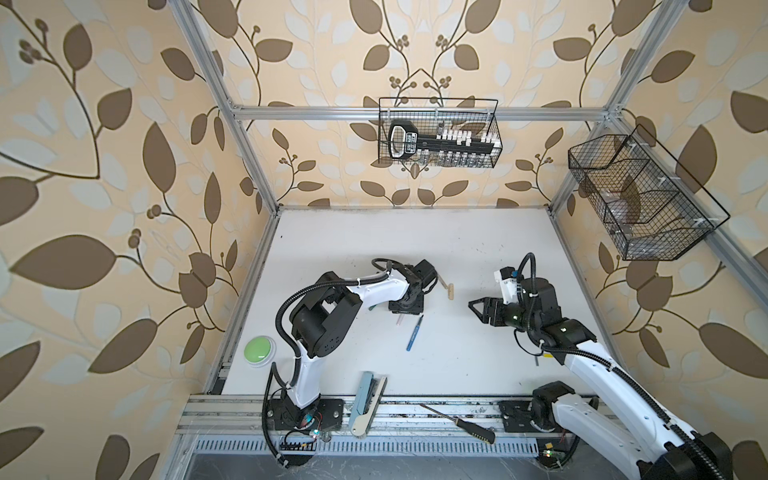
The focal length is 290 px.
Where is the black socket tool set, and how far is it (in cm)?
(446, 147), 85.8 cm
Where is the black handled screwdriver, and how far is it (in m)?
(486, 435), 0.703 m
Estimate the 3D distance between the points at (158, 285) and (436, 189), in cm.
93.3
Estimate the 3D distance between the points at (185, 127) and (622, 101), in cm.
124.5
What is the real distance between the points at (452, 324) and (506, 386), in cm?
21.5
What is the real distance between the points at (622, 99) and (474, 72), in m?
0.454
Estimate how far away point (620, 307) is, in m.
0.907
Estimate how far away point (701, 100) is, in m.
0.666
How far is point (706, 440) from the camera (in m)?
0.399
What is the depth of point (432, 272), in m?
0.788
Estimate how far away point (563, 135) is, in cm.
100.7
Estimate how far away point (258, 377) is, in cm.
81.9
